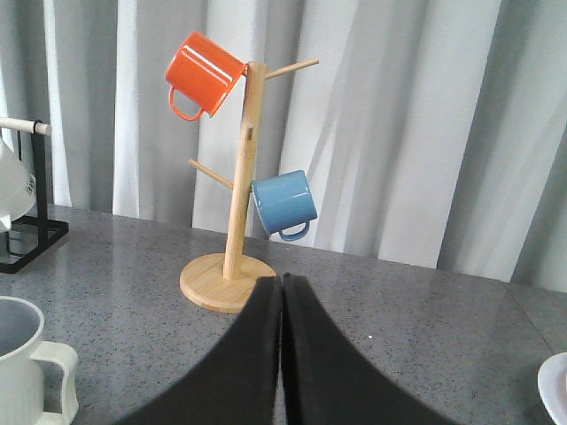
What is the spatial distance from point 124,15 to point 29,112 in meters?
0.241

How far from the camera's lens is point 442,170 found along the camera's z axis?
2.131ft

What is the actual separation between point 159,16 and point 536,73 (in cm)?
52.5

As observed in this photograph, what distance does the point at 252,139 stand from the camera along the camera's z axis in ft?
1.660

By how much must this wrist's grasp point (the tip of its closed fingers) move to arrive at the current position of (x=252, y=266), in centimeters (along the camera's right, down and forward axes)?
(-4.8, 5.8, 49.2)

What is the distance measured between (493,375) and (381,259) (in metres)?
0.257

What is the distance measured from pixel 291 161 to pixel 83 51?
0.352 meters

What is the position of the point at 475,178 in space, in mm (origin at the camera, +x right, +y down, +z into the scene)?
(289, -38, 668)

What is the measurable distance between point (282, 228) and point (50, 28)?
43.7cm

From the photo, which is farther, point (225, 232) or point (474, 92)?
point (225, 232)

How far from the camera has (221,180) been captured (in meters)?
0.530

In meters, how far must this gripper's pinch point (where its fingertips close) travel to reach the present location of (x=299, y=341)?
0.036

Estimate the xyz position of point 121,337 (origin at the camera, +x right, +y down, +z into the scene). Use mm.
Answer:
(-174, 142, 461)

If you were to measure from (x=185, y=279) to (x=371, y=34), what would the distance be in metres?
0.412

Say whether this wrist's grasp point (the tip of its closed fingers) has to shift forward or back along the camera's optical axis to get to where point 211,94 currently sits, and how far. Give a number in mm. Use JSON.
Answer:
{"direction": "forward", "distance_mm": 351}

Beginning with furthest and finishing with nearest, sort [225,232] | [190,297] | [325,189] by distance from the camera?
1. [225,232]
2. [325,189]
3. [190,297]

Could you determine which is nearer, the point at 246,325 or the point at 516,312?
the point at 246,325

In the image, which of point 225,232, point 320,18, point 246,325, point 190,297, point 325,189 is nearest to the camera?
point 246,325

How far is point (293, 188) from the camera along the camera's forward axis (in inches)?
20.52

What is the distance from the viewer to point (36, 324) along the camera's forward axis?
334 mm

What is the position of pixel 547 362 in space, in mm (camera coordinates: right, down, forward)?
(278, 170, 467)

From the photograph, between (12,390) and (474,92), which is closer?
(12,390)

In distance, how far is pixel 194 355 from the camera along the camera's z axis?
0.452 metres

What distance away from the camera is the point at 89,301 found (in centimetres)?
50.8

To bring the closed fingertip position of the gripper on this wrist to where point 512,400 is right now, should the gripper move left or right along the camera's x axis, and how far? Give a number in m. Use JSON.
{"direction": "right", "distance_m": 0.236}

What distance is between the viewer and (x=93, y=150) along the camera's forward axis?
72.3cm

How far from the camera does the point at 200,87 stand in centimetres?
46.6
